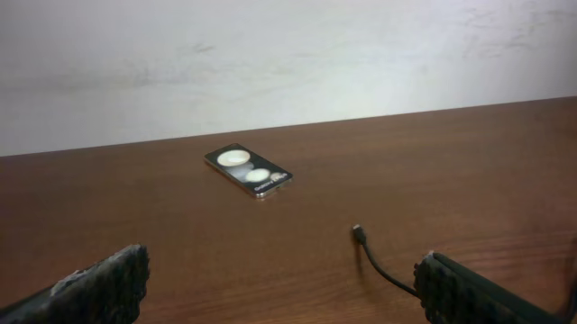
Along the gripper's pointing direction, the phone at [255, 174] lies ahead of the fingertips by 32.9 cm.
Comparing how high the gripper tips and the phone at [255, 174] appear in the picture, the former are lower.
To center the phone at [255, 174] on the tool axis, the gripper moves 5.2 cm to the left and 14.4 cm down.
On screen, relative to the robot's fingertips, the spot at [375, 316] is lower.
